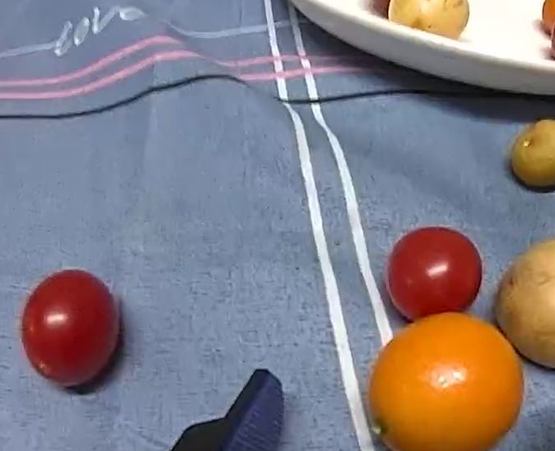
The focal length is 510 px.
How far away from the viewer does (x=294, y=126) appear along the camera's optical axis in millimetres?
201

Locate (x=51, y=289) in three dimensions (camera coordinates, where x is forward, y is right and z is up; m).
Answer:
(0.132, -0.065, -0.017)

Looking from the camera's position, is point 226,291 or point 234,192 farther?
point 234,192

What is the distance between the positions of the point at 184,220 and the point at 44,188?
0.068 meters

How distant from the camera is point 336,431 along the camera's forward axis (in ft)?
0.413

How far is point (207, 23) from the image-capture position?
0.275 meters

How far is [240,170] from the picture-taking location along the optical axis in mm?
190

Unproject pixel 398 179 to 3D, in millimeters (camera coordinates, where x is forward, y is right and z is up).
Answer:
(183, 44, 17)

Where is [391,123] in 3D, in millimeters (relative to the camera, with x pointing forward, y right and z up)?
(208, 47, 44)

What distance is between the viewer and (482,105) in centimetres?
21.5

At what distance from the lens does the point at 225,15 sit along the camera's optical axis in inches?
11.03

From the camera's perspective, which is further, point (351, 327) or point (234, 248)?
point (234, 248)

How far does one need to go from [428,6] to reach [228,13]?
0.405 feet

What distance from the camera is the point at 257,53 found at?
24.9 centimetres

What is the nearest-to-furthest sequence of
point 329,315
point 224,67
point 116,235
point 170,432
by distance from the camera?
1. point 170,432
2. point 329,315
3. point 116,235
4. point 224,67

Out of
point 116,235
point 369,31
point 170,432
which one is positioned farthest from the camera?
point 369,31

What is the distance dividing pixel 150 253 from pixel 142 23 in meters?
0.147

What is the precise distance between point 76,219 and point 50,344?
0.068m

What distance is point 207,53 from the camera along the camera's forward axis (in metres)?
0.250

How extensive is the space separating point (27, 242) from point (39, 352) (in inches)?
2.58

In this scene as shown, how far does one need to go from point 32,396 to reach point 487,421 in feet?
0.428

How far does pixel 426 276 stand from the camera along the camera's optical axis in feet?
0.441

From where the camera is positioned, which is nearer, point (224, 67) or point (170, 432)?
point (170, 432)
